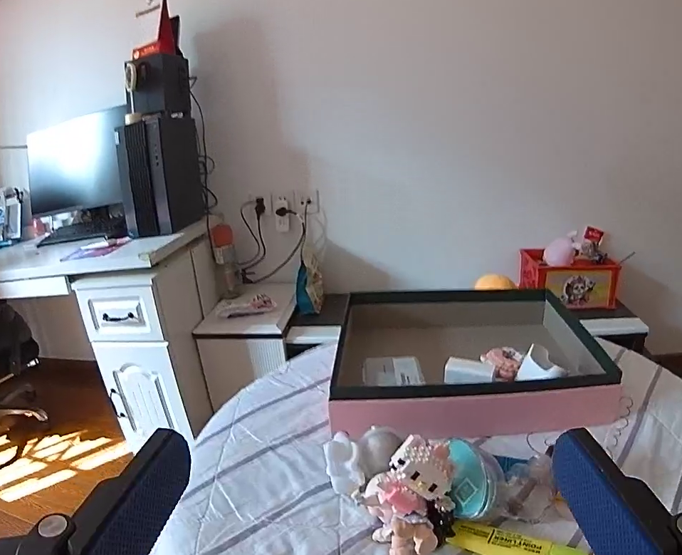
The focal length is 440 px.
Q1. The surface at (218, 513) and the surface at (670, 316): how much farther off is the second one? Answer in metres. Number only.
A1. 1.23

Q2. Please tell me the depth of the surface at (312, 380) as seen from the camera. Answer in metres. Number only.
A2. 0.49

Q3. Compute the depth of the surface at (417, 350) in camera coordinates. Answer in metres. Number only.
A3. 0.54

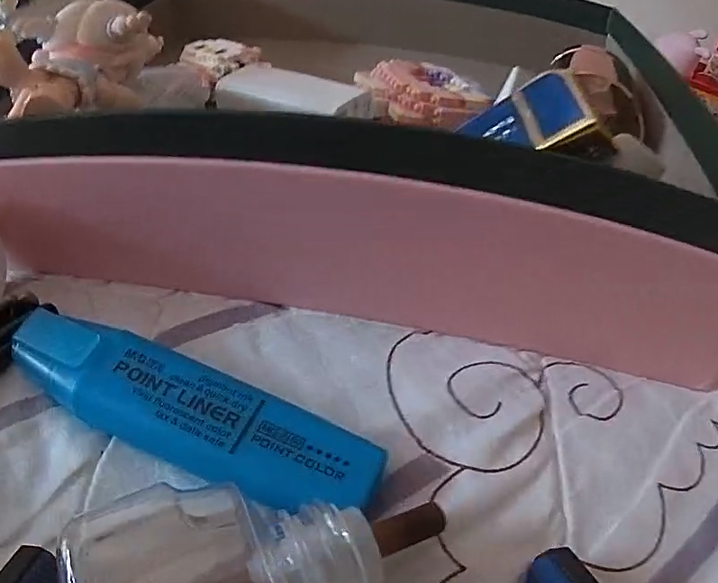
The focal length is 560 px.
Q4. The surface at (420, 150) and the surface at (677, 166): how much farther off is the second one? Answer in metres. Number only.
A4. 0.06

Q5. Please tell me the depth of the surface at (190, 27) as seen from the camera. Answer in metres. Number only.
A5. 0.33

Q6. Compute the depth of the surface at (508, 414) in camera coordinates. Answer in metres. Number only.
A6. 0.13

